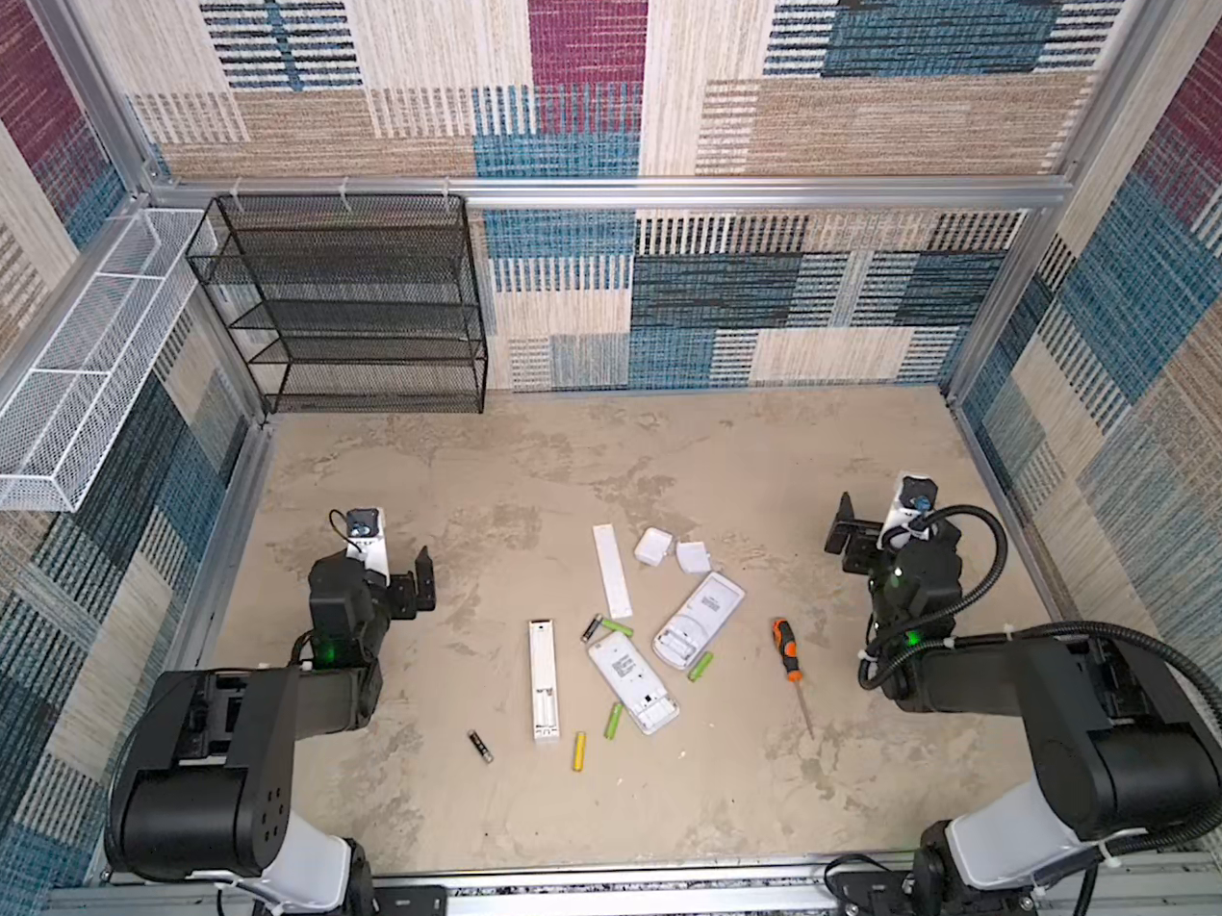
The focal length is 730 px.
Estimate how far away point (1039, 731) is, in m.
0.508
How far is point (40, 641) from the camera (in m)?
0.765
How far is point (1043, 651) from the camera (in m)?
0.514
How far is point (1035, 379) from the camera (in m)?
1.077
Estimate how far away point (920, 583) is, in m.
0.715
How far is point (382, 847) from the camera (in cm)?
80.0
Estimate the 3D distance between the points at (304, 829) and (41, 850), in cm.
39.2
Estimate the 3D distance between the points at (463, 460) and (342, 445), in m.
0.201
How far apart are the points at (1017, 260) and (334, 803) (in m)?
1.167
